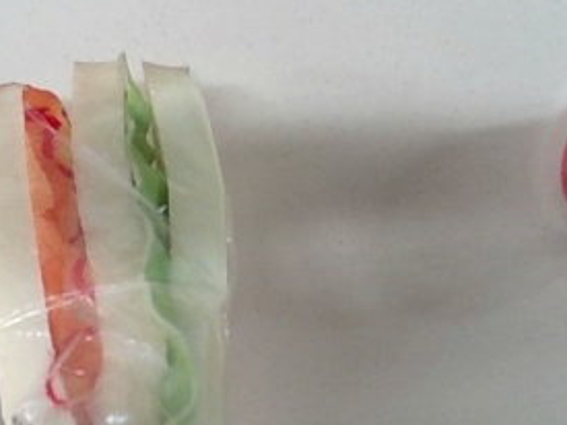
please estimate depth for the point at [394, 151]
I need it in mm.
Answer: Roughly 245mm
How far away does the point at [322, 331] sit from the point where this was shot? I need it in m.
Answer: Roughly 0.256m
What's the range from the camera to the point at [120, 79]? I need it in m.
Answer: Roughly 0.172m
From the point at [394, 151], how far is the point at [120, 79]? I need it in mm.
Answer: Roughly 101mm
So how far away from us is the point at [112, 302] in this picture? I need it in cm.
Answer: Roughly 14.1cm
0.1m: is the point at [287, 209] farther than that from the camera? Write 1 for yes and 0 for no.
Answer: 1
